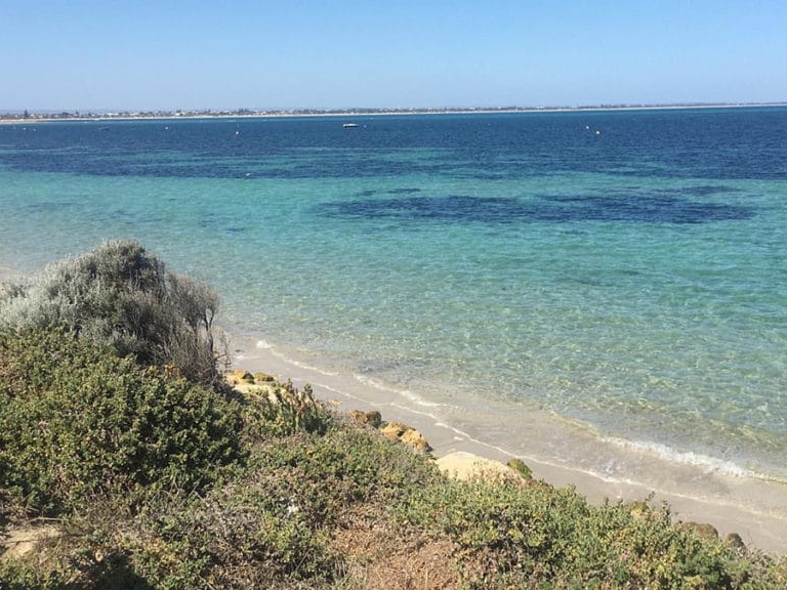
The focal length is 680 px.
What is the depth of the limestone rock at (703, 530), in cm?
722.3
